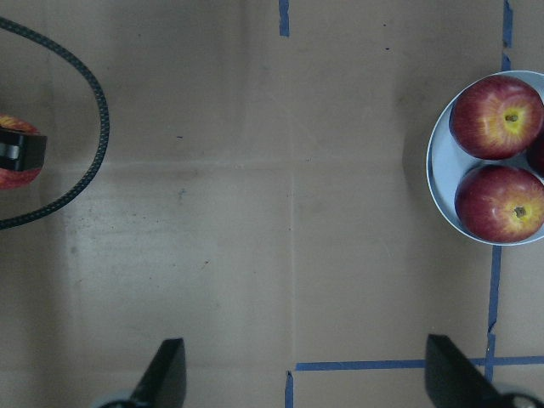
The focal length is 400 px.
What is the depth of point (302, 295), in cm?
45.5
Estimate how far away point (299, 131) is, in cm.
43.0
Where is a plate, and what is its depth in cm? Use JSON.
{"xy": [448, 161], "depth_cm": 42.7}
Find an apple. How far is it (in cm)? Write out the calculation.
Pixel: (497, 114)
Edges: (467, 88), (526, 147)
Apparent span = sqrt((526 - 467)^2 + (147 - 88)^2) = 83 px
True span: about 7.7 cm
Distance = focal length * true span / apparent span = 400 * 7.7 / 83 = 37.1 cm
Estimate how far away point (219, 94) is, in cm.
42.5
